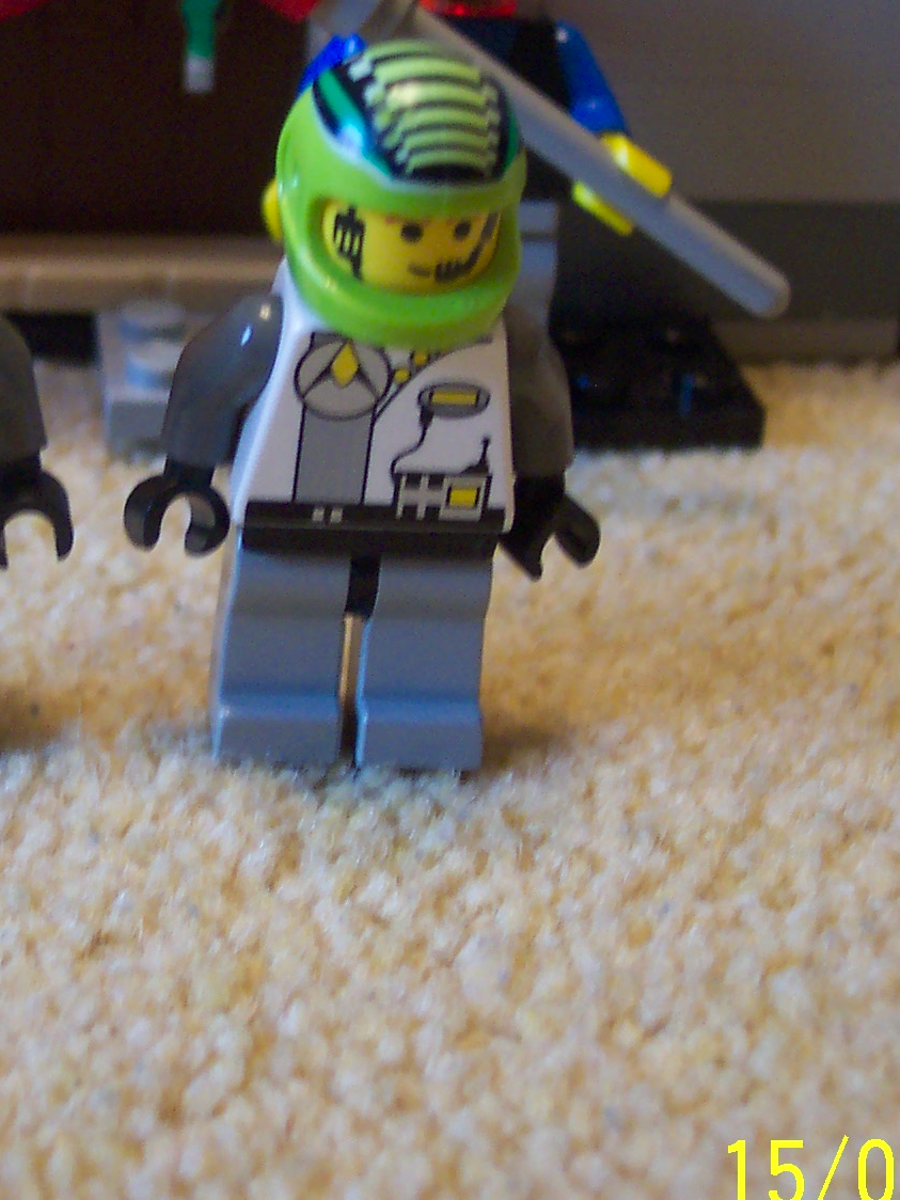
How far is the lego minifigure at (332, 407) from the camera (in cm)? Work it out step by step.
Opposite edges: (507, 105), (219, 755)
Real size ≈ 4.0 cm
Apparent size = sqrt((507 - 219)^2 + (755 - 105)^2) = 711 px
Focal length ≈ 2430 px
Depth = focal length * real size / apparent size = 2430 * 4.0 / 711 = 13.7 cm
